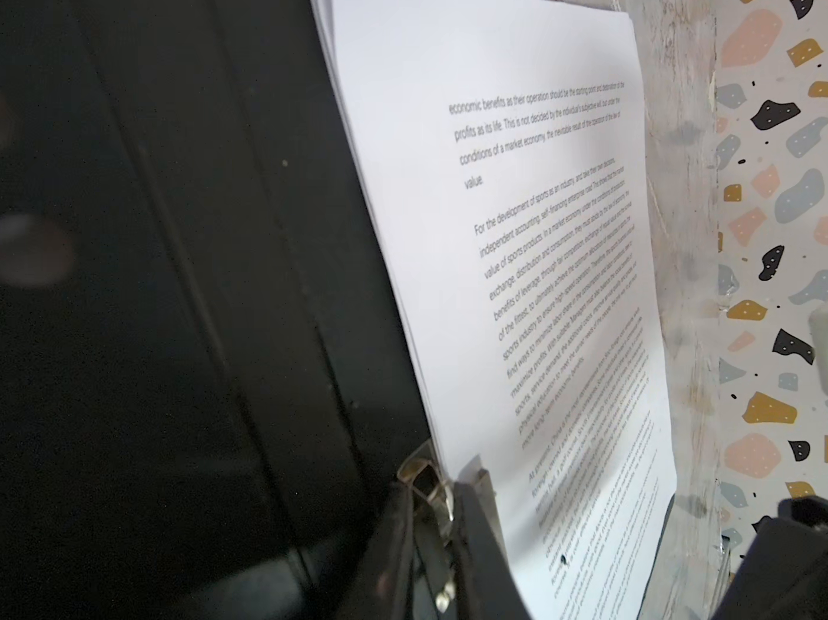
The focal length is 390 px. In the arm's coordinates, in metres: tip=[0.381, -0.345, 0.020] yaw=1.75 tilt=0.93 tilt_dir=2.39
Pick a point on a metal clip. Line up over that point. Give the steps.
Metal clip: pixel (425, 479)
Where the gripper would land: (422, 510)
Gap right in the image ≈ 0.003 m
Gap up in the image ≈ 0.006 m
Image right, in the arm's axes = (cos(yaw), sin(yaw)) = (cos(1.75), sin(1.75)) = (-0.178, 0.984)
Image up, in the arm's axes = (-sin(yaw), cos(yaw)) = (-0.984, -0.178)
Move = gap right × image right + gap up × image up = 0.003 × (-0.178, 0.984) + 0.006 × (-0.984, -0.178) = (-0.006, 0.002) m
Goal = tip + move = (0.381, -0.345) + (-0.006, 0.002) = (0.375, -0.343) m
Distance to move = √((-0.006)² + 0.002²) = 0.006 m
Already lined up (within 0.02 m)? 0.006 < 0.02, so yes
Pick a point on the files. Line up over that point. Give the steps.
Files: pixel (516, 256)
Where the gripper would land: (422, 510)
Gap right in the image ≈ 0.047 m
Gap up in the image ≈ 0.062 m
Image right, in the arm's axes = (cos(yaw), sin(yaw)) = (cos(1.75), sin(1.75)) = (-0.178, 0.984)
Image up, in the arm's axes = (-sin(yaw), cos(yaw)) = (-0.984, -0.178)
Move = gap right × image right + gap up × image up = 0.047 × (-0.178, 0.984) + 0.062 × (-0.984, -0.178) = (-0.069, 0.035) m
Goal = tip + move = (0.381, -0.345) + (-0.069, 0.035) = (0.312, -0.310) m
Distance to move = √((-0.069)² + 0.035²) = 0.077 m
Already lined up (within 0.02 m)? 0.077 ≥ 0.02, so no
